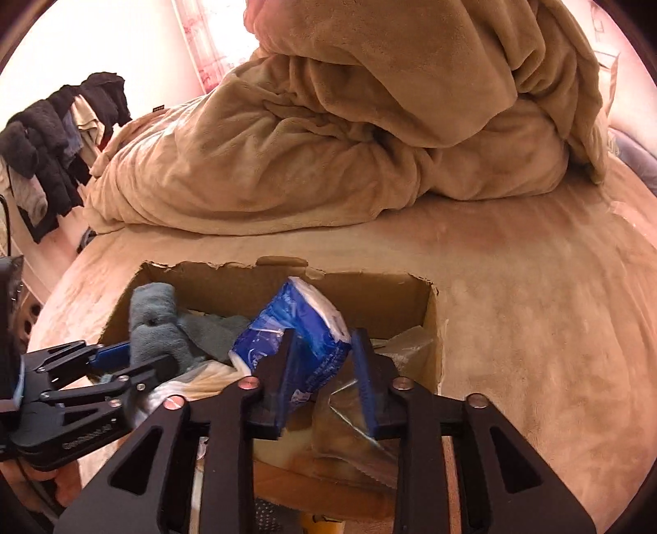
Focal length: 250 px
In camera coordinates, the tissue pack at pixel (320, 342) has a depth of 0.117m.
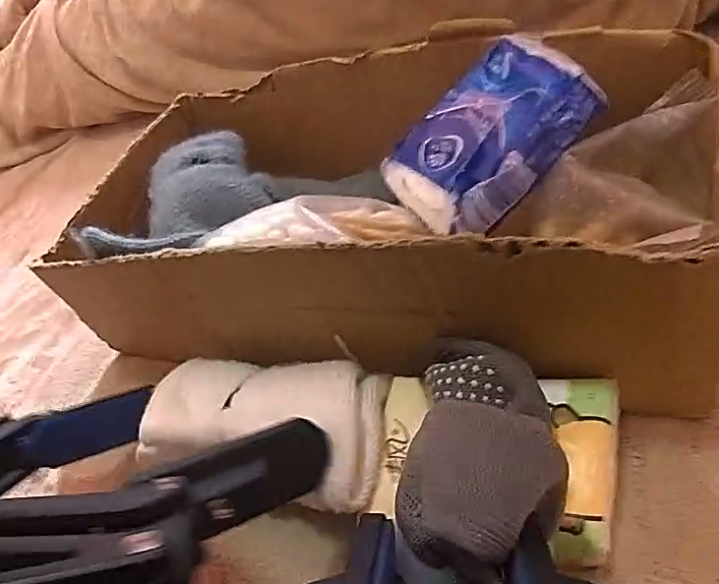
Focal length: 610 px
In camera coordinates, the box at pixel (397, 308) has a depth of 0.158m.
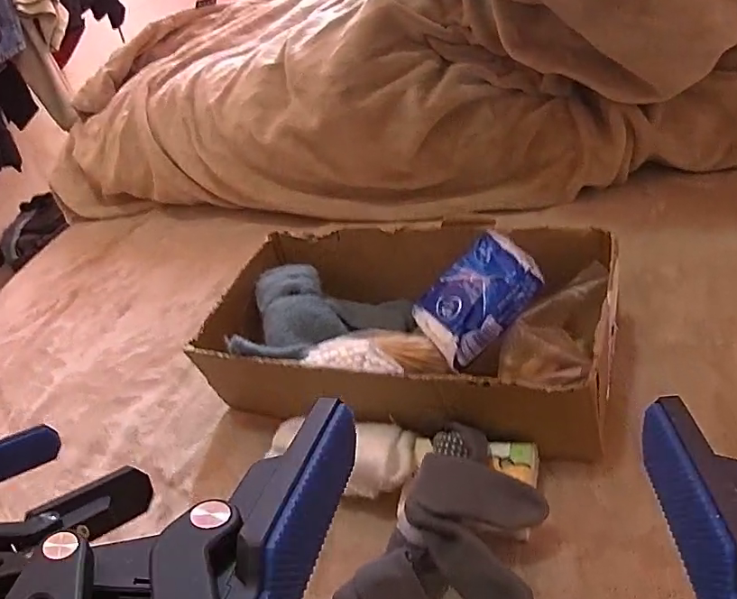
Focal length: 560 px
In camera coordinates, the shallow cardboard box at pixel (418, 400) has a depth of 0.274m.
